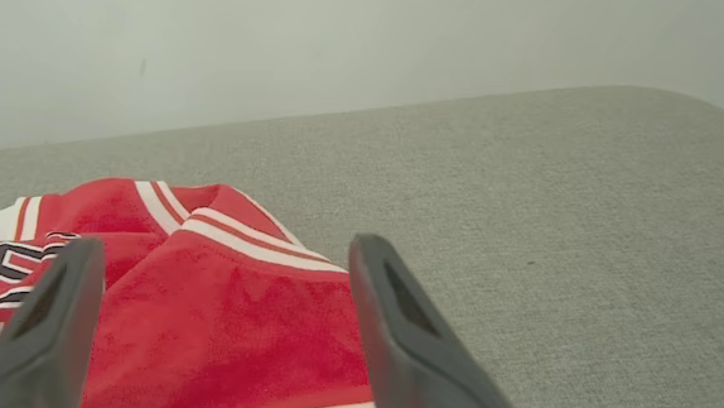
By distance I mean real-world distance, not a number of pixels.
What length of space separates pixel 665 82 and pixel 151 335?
610mm

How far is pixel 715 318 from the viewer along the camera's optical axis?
28.6 cm

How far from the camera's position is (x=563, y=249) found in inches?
12.58

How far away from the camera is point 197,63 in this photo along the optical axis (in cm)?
57.9

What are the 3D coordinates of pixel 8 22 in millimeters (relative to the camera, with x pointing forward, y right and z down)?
(526, -327, -170)

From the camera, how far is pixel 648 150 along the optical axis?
41.2 centimetres

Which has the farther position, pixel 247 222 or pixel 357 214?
pixel 357 214

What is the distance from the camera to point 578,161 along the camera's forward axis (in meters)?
0.40

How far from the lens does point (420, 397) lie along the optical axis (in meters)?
0.08

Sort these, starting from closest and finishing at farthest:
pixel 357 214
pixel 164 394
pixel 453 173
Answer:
pixel 164 394 → pixel 357 214 → pixel 453 173

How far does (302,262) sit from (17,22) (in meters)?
0.45

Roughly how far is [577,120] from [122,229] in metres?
0.31

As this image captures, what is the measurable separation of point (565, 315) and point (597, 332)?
0.044 ft

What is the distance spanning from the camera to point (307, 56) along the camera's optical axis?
0.59m

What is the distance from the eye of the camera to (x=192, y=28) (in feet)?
1.84

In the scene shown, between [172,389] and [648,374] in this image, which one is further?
[648,374]

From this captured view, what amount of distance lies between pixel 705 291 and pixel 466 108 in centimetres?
21.8

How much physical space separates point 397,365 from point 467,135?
0.35 m

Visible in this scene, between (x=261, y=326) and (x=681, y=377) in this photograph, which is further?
(x=681, y=377)

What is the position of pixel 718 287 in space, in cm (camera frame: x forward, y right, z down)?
(30.3, 15.4, 3.6)

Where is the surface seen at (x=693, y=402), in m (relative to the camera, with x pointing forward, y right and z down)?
(0.249, 0.118, 0.072)

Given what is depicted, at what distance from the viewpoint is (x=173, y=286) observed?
8.98 inches

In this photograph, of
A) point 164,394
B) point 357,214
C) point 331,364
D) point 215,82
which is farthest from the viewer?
point 215,82
